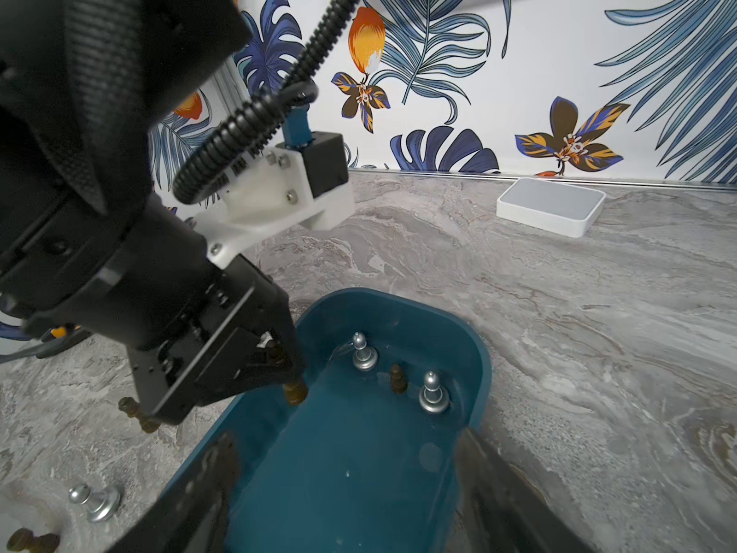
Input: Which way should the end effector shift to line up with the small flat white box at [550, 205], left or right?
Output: right
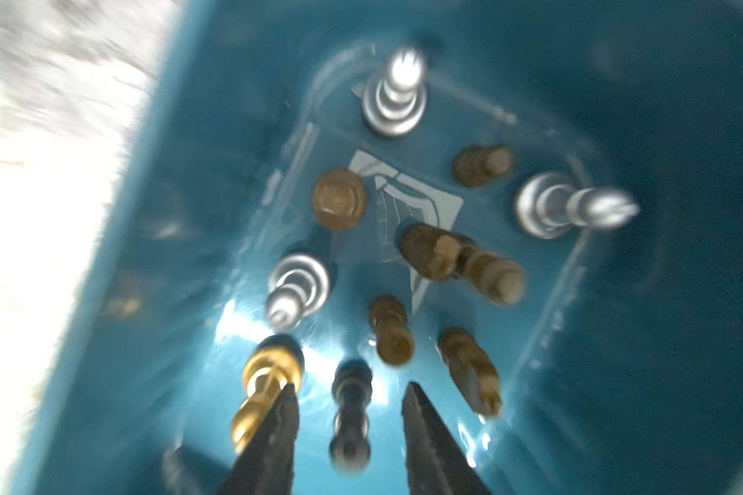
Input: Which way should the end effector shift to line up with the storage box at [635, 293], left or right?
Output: right
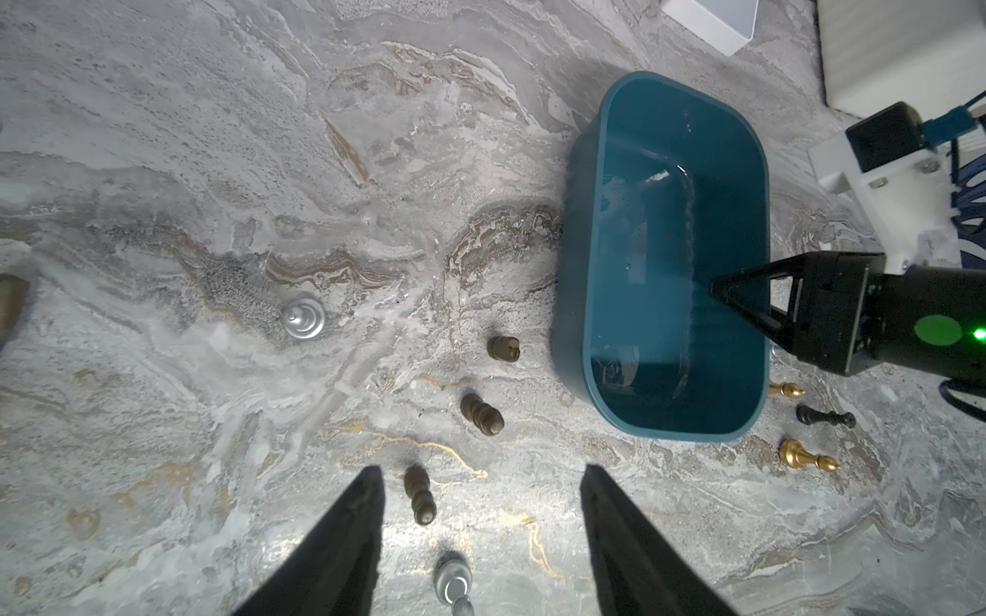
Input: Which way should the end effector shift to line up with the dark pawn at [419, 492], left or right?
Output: left
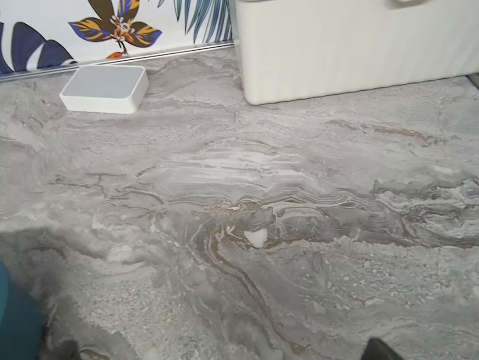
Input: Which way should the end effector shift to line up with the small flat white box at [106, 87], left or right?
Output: left
